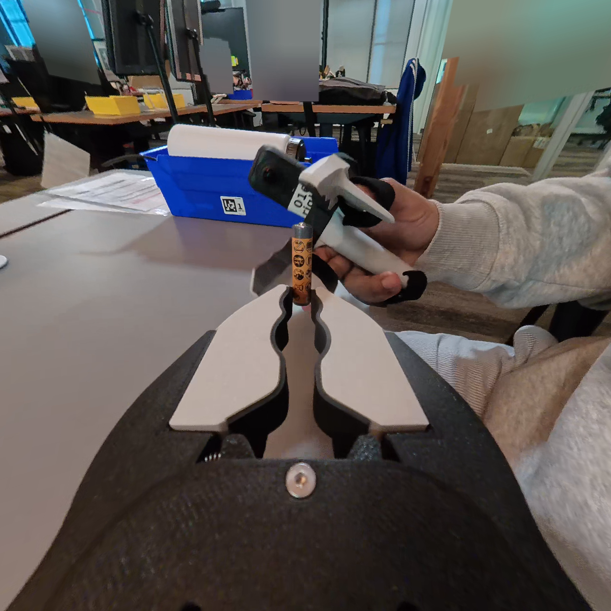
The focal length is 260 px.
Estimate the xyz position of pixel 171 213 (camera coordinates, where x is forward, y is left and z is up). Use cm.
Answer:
(48.5, 25.4, 17.4)

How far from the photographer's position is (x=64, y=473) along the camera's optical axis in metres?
0.16

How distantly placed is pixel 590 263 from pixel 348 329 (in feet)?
1.04

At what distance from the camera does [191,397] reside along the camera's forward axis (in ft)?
0.23

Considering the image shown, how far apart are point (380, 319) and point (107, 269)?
1.14 m

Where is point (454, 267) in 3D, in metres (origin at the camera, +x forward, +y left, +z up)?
(0.264, -0.153, 0.040)

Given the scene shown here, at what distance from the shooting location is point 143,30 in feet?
2.79

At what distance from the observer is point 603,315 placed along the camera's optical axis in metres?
0.33

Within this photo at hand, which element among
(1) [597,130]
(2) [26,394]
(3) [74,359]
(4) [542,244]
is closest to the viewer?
(2) [26,394]

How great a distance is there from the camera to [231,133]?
37.7cm

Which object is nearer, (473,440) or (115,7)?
(473,440)

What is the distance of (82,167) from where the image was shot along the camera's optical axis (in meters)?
2.04

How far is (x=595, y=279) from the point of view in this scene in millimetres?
259

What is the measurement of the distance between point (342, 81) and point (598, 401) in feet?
5.81

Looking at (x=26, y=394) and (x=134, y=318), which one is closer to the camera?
(x=26, y=394)

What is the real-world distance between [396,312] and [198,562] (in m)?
1.36

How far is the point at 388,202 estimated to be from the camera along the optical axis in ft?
0.64

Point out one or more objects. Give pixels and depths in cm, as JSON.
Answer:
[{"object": "blue bin", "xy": [205, 188], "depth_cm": 41.5}, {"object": "upright battery", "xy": [301, 264], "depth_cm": 13.1}, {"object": "table", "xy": [99, 297], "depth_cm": 29.6}]
